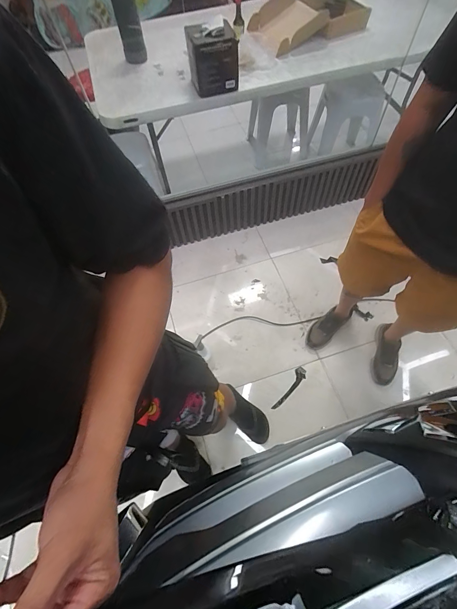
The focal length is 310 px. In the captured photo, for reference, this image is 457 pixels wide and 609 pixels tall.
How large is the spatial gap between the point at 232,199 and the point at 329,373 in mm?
980

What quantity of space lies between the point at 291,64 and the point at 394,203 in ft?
3.08

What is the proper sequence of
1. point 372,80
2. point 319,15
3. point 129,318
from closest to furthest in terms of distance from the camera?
1. point 129,318
2. point 319,15
3. point 372,80

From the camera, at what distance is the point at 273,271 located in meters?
1.64

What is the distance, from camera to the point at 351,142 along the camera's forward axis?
193.1 cm

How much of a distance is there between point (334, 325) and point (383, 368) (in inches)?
10.81

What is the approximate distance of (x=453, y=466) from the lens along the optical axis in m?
0.35

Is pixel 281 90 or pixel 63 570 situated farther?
pixel 281 90

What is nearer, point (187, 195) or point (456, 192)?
point (456, 192)

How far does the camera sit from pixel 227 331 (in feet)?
4.94

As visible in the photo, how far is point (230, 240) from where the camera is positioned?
174.6 cm

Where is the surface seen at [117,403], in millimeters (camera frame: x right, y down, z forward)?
(-109, 96, 301)

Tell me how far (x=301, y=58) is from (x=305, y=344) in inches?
47.70

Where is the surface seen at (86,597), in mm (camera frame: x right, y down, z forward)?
(-104, 214, 226)

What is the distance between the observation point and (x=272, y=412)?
4.325ft

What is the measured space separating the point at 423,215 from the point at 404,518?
0.61m

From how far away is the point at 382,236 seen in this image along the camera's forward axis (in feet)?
2.56

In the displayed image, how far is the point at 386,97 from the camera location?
1830 mm

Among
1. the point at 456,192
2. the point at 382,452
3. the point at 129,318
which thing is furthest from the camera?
the point at 456,192

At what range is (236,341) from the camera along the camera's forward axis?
58.32 inches

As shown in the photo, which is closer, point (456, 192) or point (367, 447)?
point (367, 447)

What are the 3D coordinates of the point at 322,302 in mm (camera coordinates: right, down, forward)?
(466, -8, 1533)

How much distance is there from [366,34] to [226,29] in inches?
29.09
